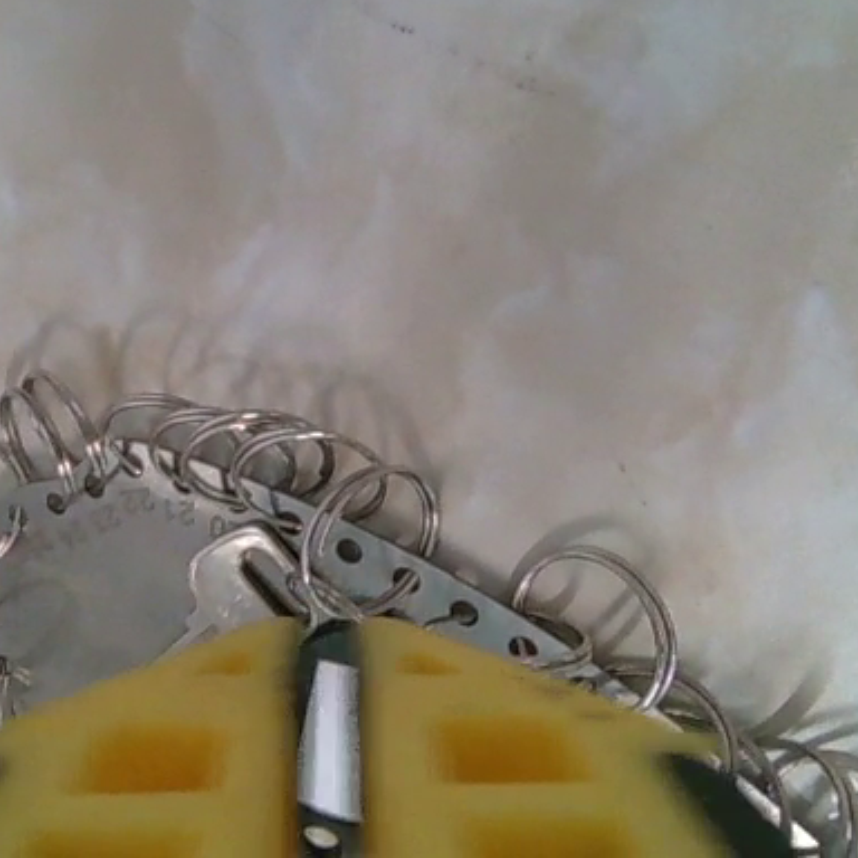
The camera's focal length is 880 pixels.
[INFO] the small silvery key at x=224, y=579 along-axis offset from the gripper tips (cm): 4
